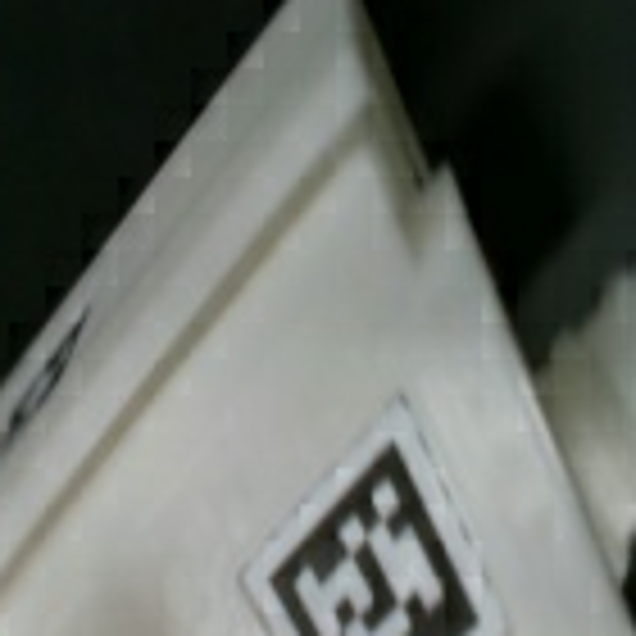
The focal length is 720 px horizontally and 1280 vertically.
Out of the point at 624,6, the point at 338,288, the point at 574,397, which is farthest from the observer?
the point at 624,6

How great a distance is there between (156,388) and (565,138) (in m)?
0.087

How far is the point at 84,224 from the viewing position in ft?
0.473

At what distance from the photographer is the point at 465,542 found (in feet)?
0.316

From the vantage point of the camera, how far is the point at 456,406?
0.092 m

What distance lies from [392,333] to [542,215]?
0.066 m

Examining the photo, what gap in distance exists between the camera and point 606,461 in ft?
0.357

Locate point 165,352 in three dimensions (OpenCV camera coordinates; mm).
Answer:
(-20, 2, 93)

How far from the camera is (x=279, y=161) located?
0.292 feet

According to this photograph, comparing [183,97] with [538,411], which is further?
[183,97]

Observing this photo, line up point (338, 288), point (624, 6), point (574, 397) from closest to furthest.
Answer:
point (338, 288)
point (574, 397)
point (624, 6)

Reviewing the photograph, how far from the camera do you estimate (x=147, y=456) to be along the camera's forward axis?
0.095 m

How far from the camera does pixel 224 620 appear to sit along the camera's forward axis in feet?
0.329

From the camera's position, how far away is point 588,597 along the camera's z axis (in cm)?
9.8

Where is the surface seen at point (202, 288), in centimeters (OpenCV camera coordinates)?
(-1.5, -0.2, 9.1)

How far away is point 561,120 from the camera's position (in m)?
0.139

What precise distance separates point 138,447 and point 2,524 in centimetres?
2.1

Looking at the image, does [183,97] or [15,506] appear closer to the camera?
[15,506]

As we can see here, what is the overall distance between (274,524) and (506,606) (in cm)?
3.2

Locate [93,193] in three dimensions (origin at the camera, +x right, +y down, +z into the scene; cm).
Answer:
(-4.5, -1.4, 14.3)

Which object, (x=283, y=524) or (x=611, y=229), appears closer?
(x=283, y=524)
